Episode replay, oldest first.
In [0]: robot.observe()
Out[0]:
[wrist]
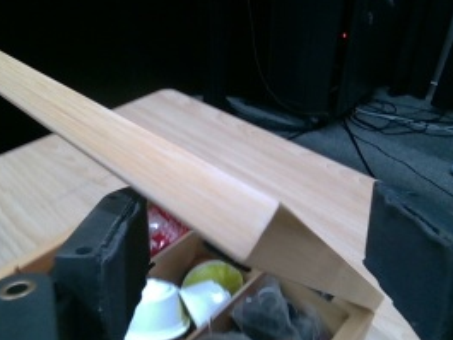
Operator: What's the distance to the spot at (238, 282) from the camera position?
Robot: about 1.0 feet
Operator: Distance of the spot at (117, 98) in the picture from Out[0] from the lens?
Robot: about 4.7 feet
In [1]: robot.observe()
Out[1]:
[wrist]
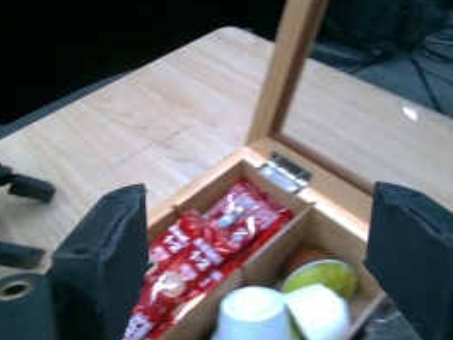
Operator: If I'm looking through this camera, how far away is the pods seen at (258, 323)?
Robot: about 0.7 feet
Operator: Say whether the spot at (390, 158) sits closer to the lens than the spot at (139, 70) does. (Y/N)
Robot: Y
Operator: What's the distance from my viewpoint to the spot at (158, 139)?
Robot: about 1.4 feet
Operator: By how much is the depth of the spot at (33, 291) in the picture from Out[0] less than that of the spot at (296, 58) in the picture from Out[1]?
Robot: 0.7 feet
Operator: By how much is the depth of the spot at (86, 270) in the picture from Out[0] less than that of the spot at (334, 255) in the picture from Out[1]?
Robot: 0.7 feet
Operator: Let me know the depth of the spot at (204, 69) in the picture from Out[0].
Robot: about 5.4 feet
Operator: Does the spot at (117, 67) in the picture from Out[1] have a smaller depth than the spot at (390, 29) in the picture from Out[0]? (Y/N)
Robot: Y
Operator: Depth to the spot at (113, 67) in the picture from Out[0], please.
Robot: about 4.4 feet
